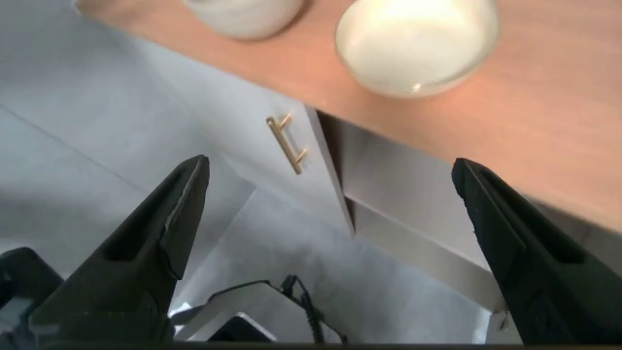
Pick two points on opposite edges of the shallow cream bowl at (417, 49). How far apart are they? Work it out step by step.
True span ≈ 12.7 cm
Endpoints: (336, 49), (491, 49)
Apparent span = 491 - 336 = 155 px
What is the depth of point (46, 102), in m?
0.526
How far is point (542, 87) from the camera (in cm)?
25.0
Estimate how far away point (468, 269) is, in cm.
77.1
